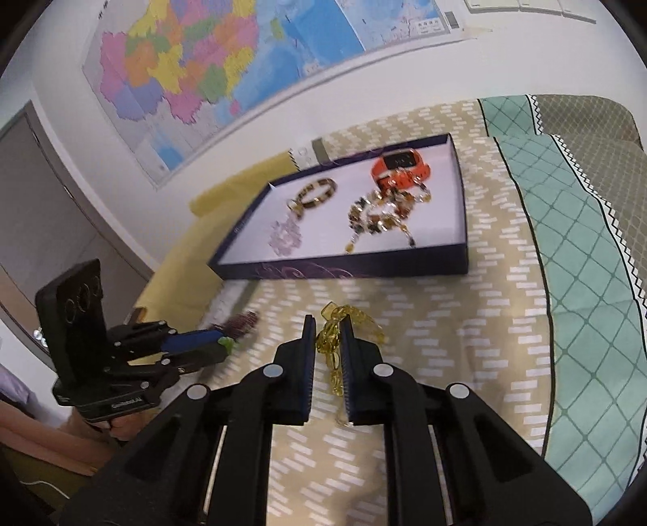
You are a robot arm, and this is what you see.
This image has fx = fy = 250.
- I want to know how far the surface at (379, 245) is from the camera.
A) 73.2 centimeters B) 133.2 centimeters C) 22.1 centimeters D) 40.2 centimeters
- C
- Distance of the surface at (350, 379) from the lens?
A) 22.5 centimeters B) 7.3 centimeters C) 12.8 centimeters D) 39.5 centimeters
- B
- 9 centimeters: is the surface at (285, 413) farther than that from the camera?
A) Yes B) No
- B
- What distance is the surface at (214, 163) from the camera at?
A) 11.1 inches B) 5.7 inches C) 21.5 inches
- C
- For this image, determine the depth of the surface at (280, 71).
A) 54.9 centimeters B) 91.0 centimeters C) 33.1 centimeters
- C
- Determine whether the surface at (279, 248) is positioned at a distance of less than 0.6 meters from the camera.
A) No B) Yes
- B
